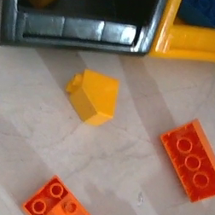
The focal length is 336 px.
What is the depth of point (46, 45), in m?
0.24
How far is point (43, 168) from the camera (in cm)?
25.2
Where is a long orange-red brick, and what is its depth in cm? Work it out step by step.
Position in the image: (194, 159)
Edges: (178, 127), (211, 197)
Apparent span = sqrt((211 - 178)**2 + (197 - 127)**2) = 77 px
Actual span ~ 6.3 cm
Depth = focal length * actual span / apparent span = 336 * 6.3 / 77 = 27.5 cm
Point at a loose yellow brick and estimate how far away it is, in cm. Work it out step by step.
Position in the image: (92, 96)
Edges: (84, 122), (96, 72)
Apparent span = sqrt((96 - 84)**2 + (122 - 72)**2) = 51 px
Actual span ~ 4.1 cm
Depth = focal length * actual span / apparent span = 336 * 4.1 / 51 = 27.0 cm
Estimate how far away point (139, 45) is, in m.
0.27
